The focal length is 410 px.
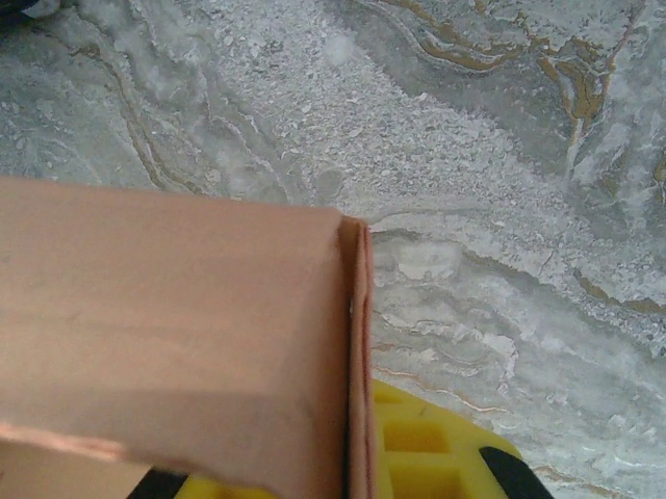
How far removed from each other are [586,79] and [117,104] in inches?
7.64

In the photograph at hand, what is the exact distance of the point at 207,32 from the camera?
173 millimetres

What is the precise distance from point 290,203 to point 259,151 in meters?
0.026

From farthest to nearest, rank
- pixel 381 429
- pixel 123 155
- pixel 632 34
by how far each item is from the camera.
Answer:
pixel 123 155
pixel 632 34
pixel 381 429

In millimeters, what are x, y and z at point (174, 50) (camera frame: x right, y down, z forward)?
(-70, -87, 176)

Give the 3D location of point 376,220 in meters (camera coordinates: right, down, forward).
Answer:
(0.017, -0.012, 0.164)

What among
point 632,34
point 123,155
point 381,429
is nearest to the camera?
point 381,429

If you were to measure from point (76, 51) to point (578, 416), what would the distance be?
0.862 feet

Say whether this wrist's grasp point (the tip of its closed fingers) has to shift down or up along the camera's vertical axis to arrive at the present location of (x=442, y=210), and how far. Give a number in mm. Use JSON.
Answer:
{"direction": "up", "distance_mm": 51}

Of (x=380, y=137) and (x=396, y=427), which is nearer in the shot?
(x=396, y=427)

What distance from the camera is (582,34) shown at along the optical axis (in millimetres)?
150

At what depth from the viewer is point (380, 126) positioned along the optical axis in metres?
0.163

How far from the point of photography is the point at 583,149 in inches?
5.96

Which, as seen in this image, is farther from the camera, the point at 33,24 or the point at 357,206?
the point at 33,24

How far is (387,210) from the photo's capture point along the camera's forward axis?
0.163m

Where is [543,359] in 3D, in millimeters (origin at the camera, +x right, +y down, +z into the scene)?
(81, 42, 156)

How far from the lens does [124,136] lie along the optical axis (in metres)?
0.180

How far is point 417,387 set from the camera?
0.163 meters

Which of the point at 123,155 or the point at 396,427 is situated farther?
the point at 123,155

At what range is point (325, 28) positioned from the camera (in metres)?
0.165

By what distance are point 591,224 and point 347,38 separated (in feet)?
0.393

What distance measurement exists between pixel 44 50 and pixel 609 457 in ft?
0.968

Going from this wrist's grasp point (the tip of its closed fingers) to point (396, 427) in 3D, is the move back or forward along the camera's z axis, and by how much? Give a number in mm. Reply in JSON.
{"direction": "back", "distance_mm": 22}

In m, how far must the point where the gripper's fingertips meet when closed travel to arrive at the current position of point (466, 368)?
0.085

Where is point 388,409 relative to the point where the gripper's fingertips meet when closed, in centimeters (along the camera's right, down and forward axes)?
(0.9, -0.5, -1.7)

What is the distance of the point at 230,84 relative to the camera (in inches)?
6.78

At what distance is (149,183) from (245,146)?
0.047 m
